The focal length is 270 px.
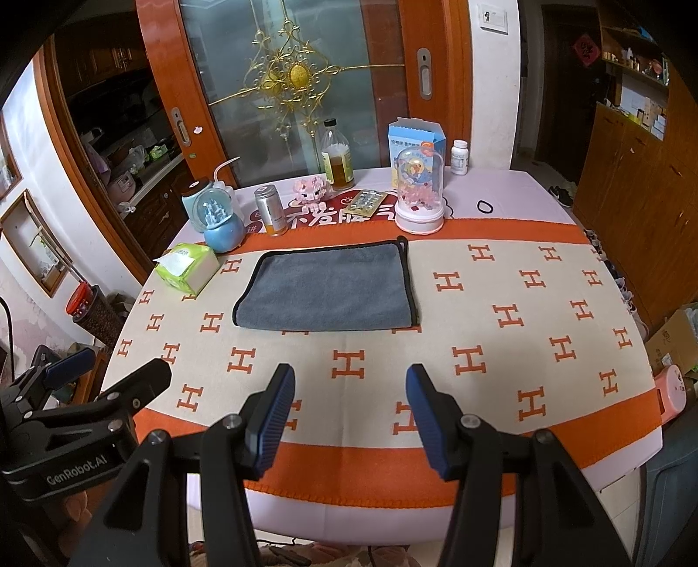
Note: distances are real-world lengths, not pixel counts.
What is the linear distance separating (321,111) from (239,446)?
0.838 m

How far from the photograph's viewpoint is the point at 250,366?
1.273ft

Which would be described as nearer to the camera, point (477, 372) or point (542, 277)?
point (477, 372)

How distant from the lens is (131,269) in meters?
1.110

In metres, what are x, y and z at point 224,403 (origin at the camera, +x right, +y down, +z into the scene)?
(-0.190, 0.157, 0.352)

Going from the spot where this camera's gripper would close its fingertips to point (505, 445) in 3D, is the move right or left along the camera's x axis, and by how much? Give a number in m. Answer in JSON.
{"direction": "right", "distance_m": 0.053}

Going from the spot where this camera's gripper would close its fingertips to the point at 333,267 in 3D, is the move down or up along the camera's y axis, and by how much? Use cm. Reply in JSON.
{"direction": "up", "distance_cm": 9.4}

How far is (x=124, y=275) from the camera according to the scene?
1.137m

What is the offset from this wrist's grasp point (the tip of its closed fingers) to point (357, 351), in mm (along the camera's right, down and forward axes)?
(10, 39, 254)

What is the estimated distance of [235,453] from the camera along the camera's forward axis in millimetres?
70

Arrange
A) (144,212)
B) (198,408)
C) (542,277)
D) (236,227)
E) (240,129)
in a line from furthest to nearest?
1. (144,212)
2. (240,129)
3. (236,227)
4. (542,277)
5. (198,408)

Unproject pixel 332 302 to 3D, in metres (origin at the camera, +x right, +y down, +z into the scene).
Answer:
(-0.029, 0.004, 0.429)

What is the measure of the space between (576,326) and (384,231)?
42.6 centimetres

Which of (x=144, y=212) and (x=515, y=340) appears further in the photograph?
(x=144, y=212)

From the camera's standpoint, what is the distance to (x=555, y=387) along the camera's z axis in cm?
29.1

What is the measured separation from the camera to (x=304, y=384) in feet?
1.182

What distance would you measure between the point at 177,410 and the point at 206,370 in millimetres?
89

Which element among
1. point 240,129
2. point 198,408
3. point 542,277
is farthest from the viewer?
point 240,129

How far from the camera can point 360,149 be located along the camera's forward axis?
30.35 inches

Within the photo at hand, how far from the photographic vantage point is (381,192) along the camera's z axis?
2.095 feet

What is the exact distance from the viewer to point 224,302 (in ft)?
1.583

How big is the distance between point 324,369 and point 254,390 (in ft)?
0.362

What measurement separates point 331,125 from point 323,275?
0.388 meters

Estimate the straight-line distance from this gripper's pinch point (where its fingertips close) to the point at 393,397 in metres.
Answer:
0.231

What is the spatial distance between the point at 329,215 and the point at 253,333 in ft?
1.097

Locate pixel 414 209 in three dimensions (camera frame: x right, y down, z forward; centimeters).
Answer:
(12.9, -18.1, 50.6)

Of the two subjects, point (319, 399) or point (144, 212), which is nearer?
point (319, 399)
